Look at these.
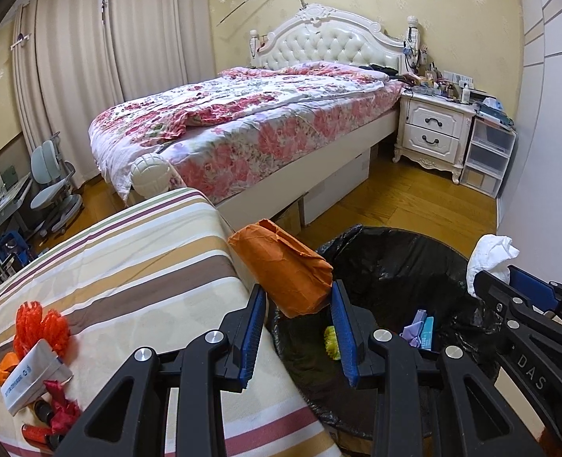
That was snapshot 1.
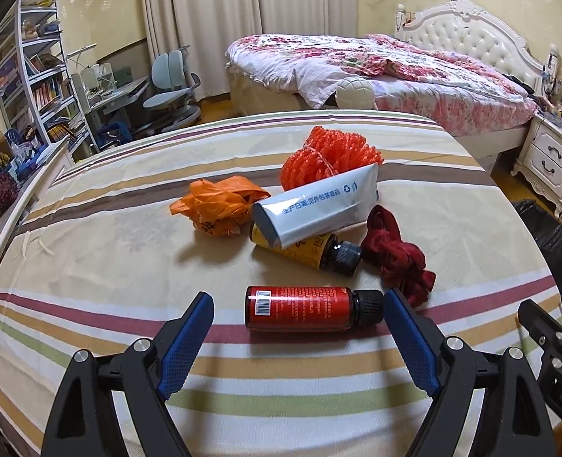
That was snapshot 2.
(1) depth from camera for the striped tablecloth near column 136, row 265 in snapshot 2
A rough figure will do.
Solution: ~17 cm.
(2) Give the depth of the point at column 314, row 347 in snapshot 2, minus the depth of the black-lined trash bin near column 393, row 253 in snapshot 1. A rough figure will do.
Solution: -20 cm.
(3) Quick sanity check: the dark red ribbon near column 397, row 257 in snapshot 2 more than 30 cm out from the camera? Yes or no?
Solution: No.
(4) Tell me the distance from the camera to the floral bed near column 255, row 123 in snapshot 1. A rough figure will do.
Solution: ~66 cm.
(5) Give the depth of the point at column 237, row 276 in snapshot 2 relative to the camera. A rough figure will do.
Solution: ~15 cm.
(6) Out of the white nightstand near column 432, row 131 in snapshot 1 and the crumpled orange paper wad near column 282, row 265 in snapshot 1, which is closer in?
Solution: The crumpled orange paper wad.
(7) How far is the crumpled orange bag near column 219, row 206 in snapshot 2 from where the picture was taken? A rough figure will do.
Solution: ~15 cm.
